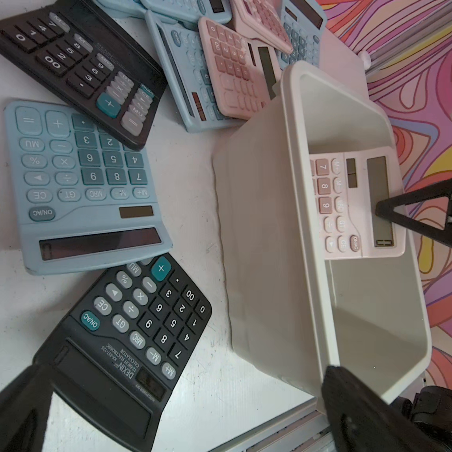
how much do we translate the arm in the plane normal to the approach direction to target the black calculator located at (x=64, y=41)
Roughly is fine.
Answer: left by 11 centimetres, then up by 12 centimetres
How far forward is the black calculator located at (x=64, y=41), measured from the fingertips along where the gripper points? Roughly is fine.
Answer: 19 centimetres
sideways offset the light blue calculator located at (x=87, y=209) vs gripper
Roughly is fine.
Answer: left by 10 centimetres
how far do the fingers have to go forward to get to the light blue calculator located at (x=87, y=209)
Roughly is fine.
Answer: 15 centimetres
